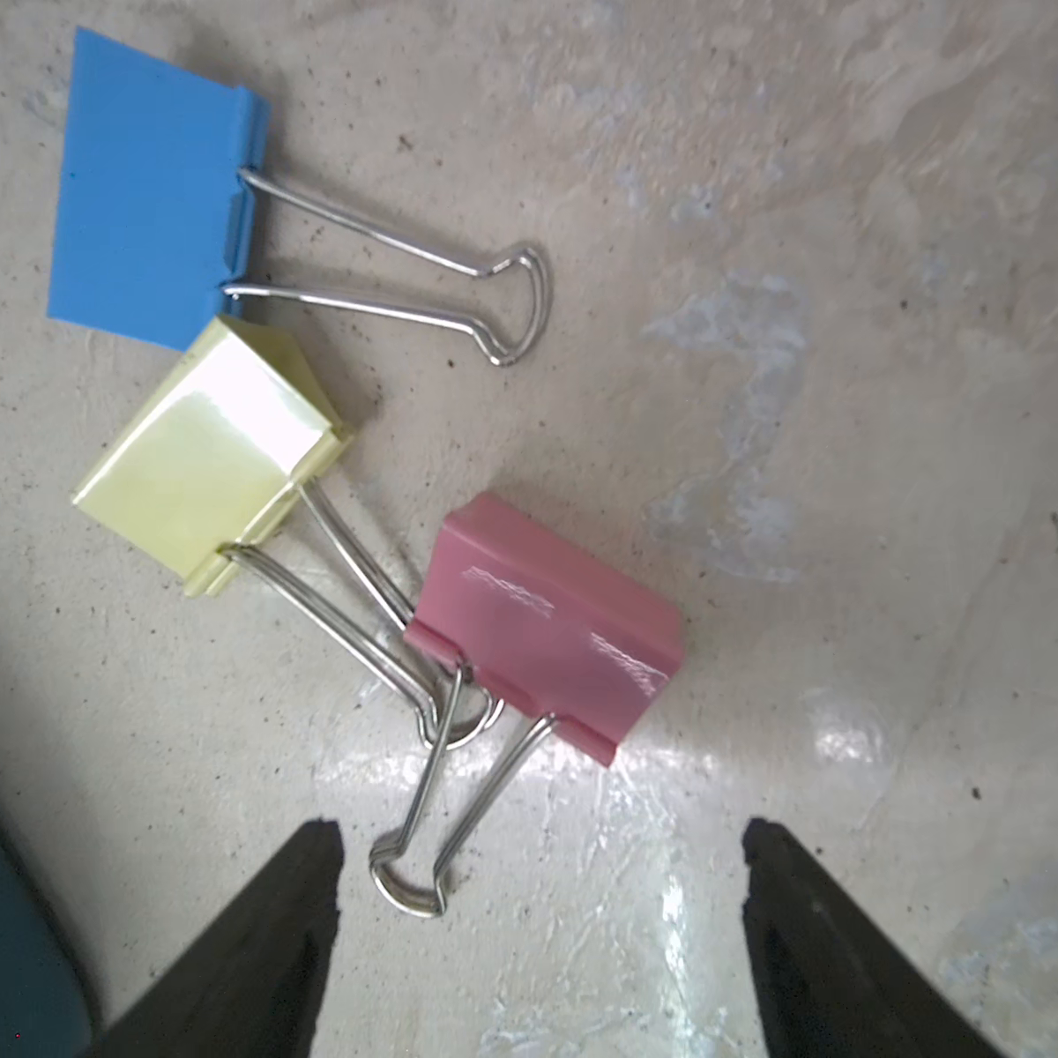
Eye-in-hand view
Which object has less sideways clearance from the picture's right border, the pink binder clip at (542, 626) or the yellow clip at (236, 431)?
the pink binder clip
Picture a shutter sliding down over the image from the top. Which gets covered first: the pink binder clip at (542, 626) or the yellow clip at (236, 431)?
the yellow clip
Hauling the pink binder clip at (542, 626) over to the yellow clip at (236, 431), which side of the pink binder clip at (542, 626) is the trailing side, left or right?
right
Scanning the photo from top to bottom, do you reach the yellow clip at (236, 431) before the pink binder clip at (542, 626)?
yes
